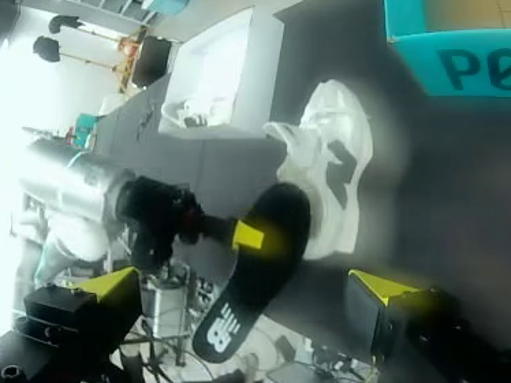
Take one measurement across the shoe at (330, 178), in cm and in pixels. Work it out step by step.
Actual size ≈ 24.5 cm
Edges: (309, 102), (351, 251)
Size in the image = sqrt((351 - 309)^2 + (251 - 102)^2) = 155 px
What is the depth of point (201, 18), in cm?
282.6
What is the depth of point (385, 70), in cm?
41.8
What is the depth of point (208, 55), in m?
0.842
